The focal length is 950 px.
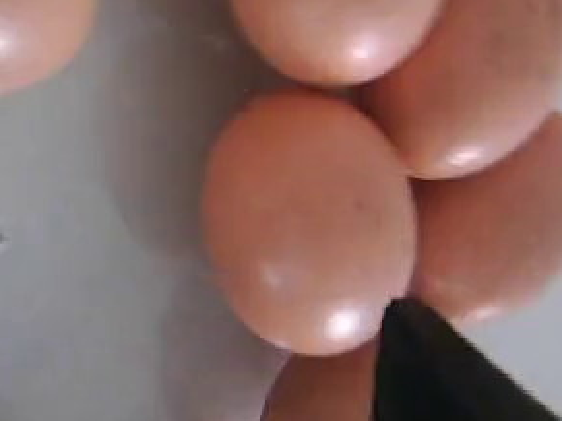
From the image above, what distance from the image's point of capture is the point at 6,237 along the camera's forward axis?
0.609ft

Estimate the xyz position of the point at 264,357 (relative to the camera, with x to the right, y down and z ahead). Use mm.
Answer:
(-4, 36, 244)

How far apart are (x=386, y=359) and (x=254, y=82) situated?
0.105m

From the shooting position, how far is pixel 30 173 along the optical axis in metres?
0.184

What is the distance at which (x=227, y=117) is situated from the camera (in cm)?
21.0

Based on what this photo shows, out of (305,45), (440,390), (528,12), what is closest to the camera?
(440,390)

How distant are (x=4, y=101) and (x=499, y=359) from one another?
0.618ft

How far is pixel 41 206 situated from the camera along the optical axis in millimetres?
188

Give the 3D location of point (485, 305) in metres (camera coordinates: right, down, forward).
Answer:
(0.045, 0.021, 0.222)

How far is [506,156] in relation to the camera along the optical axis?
8.69 inches

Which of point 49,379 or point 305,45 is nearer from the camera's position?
point 305,45

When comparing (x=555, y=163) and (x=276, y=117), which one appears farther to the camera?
(x=555, y=163)

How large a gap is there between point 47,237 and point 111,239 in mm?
15

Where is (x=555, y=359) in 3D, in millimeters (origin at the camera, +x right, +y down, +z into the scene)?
(88, 48, 328)

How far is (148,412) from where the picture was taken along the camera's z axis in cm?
22.5

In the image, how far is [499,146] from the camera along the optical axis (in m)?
0.199

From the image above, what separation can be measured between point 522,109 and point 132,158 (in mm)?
80

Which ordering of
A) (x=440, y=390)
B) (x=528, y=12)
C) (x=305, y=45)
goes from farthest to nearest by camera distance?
(x=528, y=12), (x=305, y=45), (x=440, y=390)

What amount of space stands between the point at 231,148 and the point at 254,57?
0.123ft

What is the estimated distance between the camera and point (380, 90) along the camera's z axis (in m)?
0.196

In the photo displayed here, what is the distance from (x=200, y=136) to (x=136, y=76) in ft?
0.074

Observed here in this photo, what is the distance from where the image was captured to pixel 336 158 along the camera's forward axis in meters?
0.178
